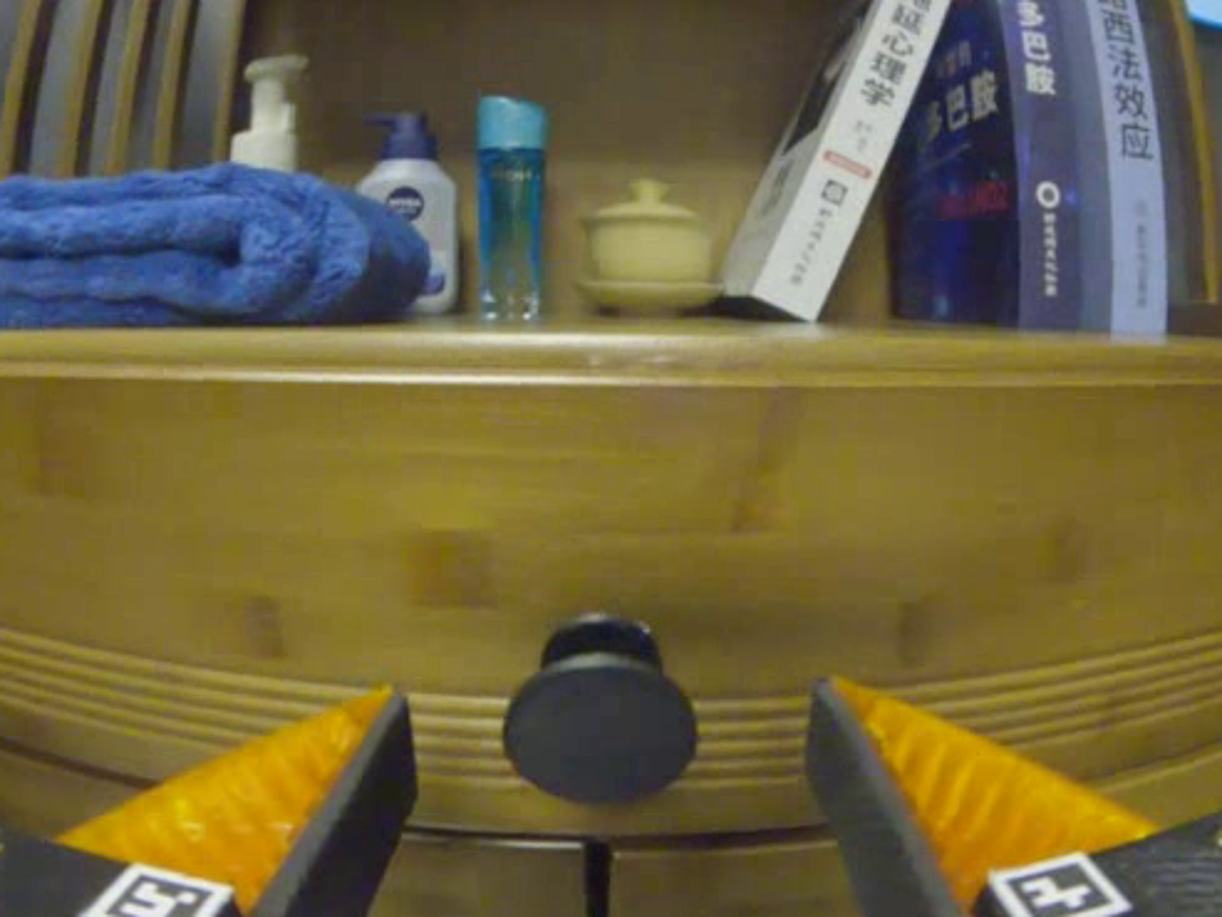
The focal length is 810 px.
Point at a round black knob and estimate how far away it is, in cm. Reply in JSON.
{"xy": [601, 715], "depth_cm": 14.7}
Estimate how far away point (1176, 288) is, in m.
0.308
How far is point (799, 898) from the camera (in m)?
0.187
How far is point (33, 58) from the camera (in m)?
0.274
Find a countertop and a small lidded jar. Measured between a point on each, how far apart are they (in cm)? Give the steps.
Countertop: pixel (601, 350), depth ~ 18.0 cm
Small lidded jar: pixel (650, 244), depth ~ 43.0 cm
Difference in the image plane ~ 8.4 cm
Depth difference = 43.0 - 18.0 = 25.0 cm
Total distance = sqrt(difference in the image plane**2 + depth difference**2) = sqrt(8.4**2 + 25.0**2) = 26.4 cm
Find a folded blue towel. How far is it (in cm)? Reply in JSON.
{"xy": [167, 249], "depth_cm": 23.7}
